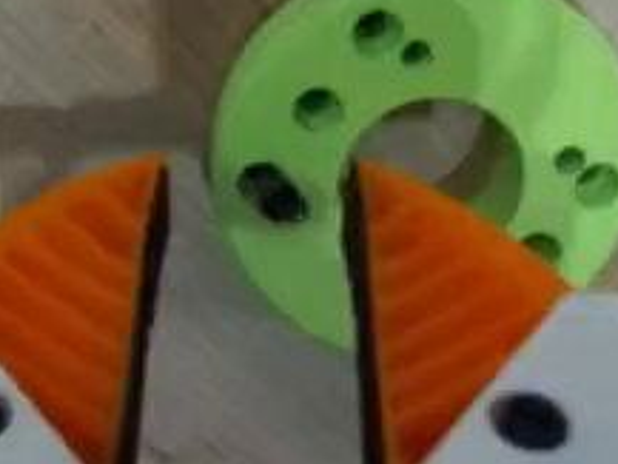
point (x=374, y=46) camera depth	20.4 centimetres.
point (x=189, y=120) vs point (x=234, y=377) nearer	Point (x=189, y=120).
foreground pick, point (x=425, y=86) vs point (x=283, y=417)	Point (x=425, y=86).
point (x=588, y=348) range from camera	12.7 centimetres.
